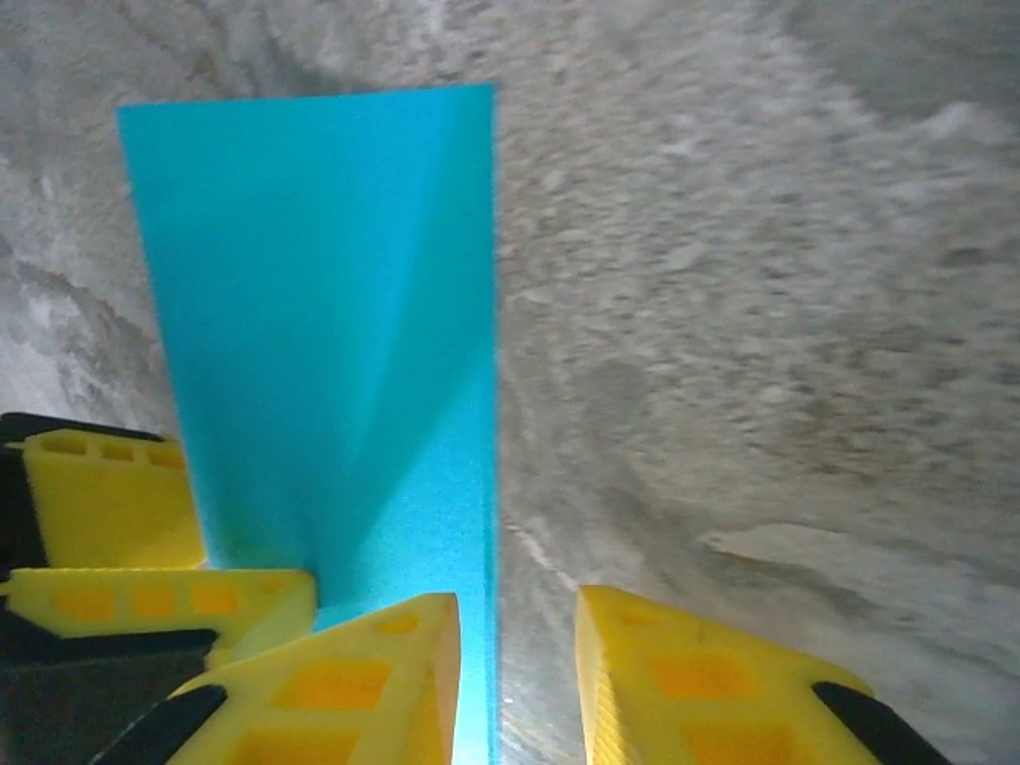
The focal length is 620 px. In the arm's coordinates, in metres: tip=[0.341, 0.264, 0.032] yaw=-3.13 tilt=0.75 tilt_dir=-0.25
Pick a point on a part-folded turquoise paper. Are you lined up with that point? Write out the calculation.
Part-folded turquoise paper: pixel (321, 230)
Where the gripper would land if lowered straight down: (582, 573)
Error right in the image ≈ -0.058 m
Error up in the image ≈ 0.057 m
Image right, in the arm's axes = (cos(yaw), sin(yaw)) = (cos(-3.13), sin(-3.13)) = (-1.000, -0.012)
Image up, in the arm's axes = (-sin(yaw), cos(yaw)) = (0.012, -1.000)
Move = error right × image right + error up × image up = -0.058 × (-1.000, -0.012) + 0.057 × (0.012, -1.000) = (0.059, -0.056) m
New position = tip + move = (0.341, 0.264) + (0.059, -0.056) = (0.400, 0.208) m
Length of the move = √(0.059² + (-0.056)²) = 0.081 m
Lined up (within 0.02 m)? 0.081 ≥ 0.02, so no
